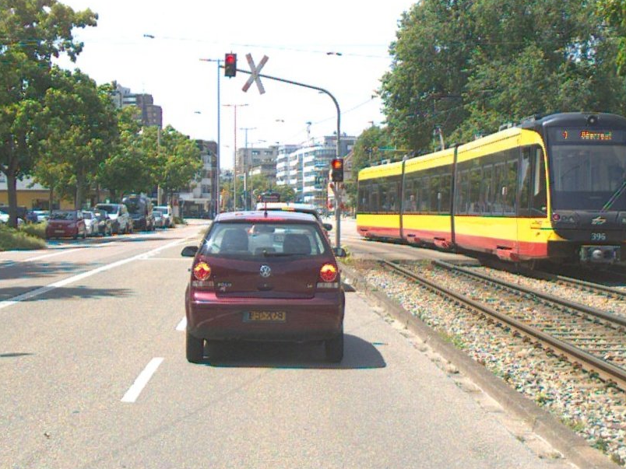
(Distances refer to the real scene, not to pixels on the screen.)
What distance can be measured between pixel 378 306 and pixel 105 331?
6.18 meters

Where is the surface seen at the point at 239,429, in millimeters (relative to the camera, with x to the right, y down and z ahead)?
(-507, 1282, 8696)

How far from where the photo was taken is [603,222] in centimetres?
2664

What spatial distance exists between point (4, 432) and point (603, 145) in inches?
882

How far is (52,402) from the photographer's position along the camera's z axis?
32.4 ft

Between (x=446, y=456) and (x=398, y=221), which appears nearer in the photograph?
(x=446, y=456)

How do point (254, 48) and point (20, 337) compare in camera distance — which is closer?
point (20, 337)

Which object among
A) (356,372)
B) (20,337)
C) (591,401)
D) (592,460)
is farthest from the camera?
(20,337)

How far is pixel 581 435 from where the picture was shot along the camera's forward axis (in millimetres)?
8198

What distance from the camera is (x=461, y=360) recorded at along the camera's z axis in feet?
41.4

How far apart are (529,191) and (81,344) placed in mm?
16329

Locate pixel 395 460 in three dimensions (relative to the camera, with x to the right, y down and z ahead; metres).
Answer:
(0.50, 1.31, 7.69)

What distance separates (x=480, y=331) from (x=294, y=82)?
26368mm

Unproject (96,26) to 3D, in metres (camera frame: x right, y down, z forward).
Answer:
(-10.93, -10.00, 62.93)

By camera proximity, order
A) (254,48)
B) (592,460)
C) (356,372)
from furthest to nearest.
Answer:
(254,48), (356,372), (592,460)

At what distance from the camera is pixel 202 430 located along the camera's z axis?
28.9 ft

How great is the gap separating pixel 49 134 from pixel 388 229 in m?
18.3

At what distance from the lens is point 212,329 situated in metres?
12.2

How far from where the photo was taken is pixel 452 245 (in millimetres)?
41182

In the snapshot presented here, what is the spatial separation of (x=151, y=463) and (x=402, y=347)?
23.0ft

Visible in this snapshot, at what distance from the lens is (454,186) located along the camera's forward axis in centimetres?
3979

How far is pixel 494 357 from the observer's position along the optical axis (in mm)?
13493
